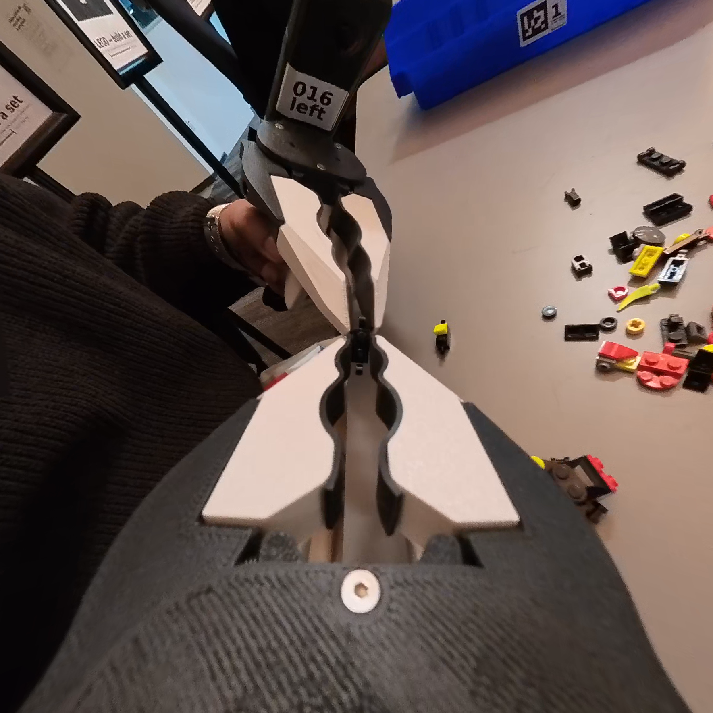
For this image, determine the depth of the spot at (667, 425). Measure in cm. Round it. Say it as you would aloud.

Fourteen centimetres

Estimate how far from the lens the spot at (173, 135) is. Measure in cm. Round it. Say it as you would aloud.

Three hundred sixty centimetres

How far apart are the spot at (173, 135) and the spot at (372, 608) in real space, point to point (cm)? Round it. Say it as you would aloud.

Four hundred sixty-nine centimetres

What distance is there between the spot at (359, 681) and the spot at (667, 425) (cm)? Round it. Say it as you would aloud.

Seventeen centimetres

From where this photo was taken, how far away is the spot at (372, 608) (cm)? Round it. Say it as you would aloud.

Five centimetres

